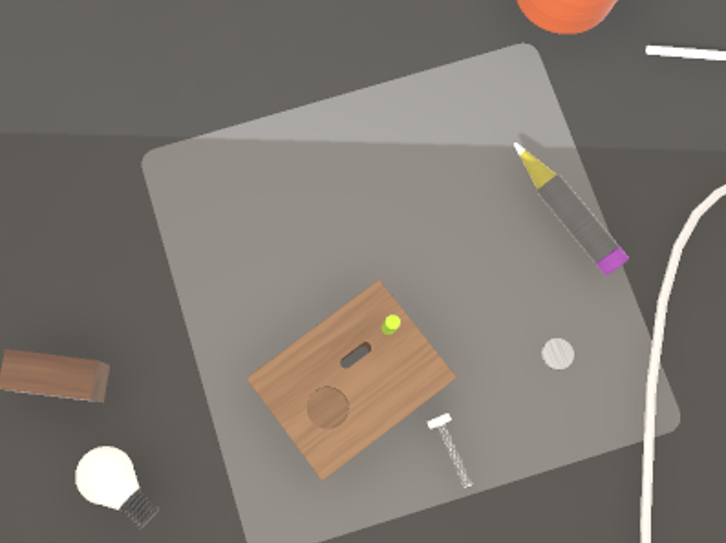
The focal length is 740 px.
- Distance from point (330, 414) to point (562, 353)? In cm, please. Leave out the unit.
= 15.2
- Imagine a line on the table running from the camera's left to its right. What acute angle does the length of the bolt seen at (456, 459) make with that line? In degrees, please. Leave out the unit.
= 66
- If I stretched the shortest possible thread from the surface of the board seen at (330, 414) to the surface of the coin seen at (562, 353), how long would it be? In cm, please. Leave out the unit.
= 6.0
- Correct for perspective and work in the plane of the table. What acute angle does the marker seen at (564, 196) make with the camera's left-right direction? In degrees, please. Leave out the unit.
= 53
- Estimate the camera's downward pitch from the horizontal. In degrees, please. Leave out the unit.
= 76
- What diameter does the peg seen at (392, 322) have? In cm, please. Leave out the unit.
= 0.9
